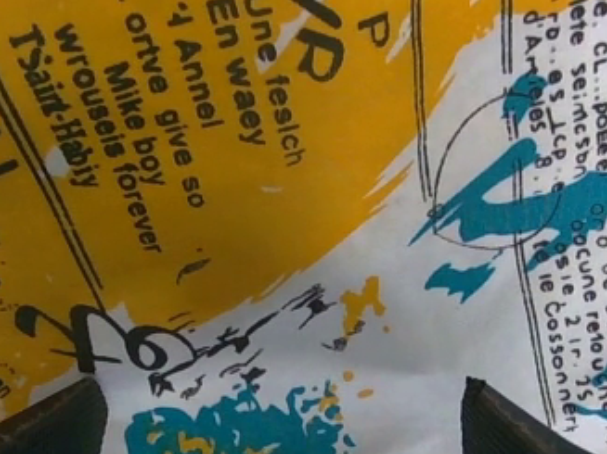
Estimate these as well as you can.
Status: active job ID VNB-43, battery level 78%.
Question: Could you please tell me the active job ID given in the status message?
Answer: VNB-43

Question: Please report the distance between the lens and the spot seen at (323, 138). Report lengths in inches. No need to be exact. Number only.
Answer: 5

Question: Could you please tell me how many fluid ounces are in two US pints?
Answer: Two US pints contain 32 US fluid ounces.

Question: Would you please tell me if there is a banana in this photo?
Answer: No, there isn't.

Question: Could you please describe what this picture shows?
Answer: Two dark gripper fingertips appear at the bottom corners, over a white surface printed with yellow-orange and teal paint-like splashes, black lines and handwriting-style text.

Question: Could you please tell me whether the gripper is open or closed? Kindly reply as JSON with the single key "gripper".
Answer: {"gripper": "open"}

